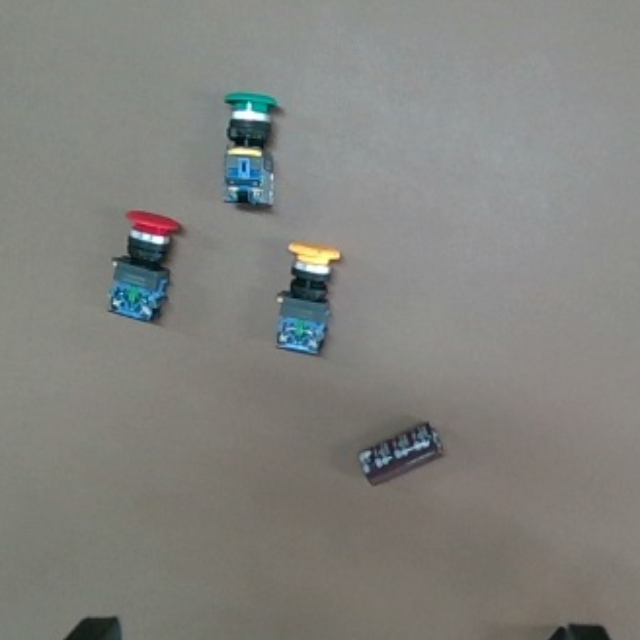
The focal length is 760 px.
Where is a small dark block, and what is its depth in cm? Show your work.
Pixel: (399, 453)
Opposite edges: (364, 469), (437, 437)
Span in pixels = √((437 − 364)² + (469 − 437)²) = 80 px
Physical span ≈ 6.2 cm
Distance from the camera = focal length × physical span ÷ span in pixels = 760 × 6.2 ÷ 80 = 58.9 cm
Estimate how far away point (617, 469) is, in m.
0.603
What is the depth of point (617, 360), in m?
0.589
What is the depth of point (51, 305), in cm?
59.2
